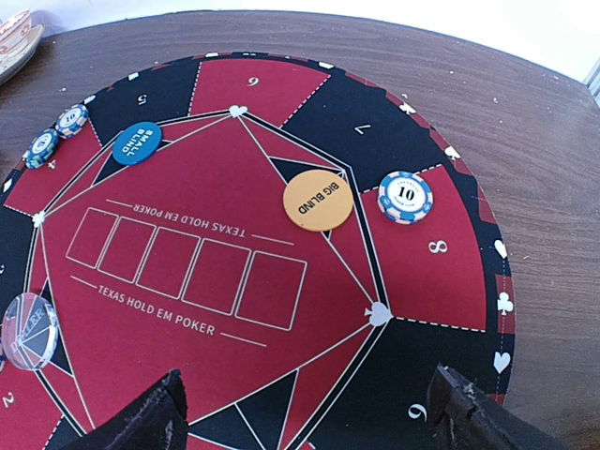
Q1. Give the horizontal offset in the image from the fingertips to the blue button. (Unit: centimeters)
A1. Left: 15 centimetres

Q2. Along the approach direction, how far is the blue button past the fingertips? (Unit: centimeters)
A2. 19 centimetres

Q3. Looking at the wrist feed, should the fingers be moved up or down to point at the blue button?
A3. Up

